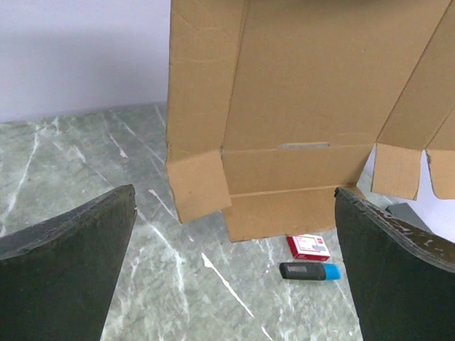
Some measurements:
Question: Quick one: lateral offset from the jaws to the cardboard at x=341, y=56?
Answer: Around 8.3 centimetres to the right.

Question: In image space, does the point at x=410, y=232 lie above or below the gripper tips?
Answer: The point at x=410, y=232 appears below the gripper tips in the image.

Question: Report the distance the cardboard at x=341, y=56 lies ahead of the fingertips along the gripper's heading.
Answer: 16.5 centimetres in the pointing direction.

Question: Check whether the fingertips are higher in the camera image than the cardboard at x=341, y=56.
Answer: No.

